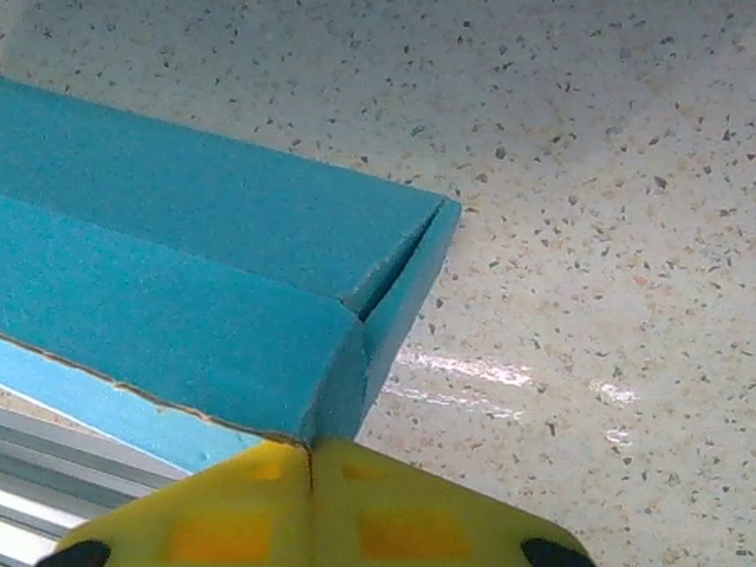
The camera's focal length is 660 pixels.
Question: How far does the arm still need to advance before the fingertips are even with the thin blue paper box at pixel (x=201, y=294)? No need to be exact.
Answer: 0.02 m

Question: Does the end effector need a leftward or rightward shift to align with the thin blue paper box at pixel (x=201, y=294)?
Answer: Left

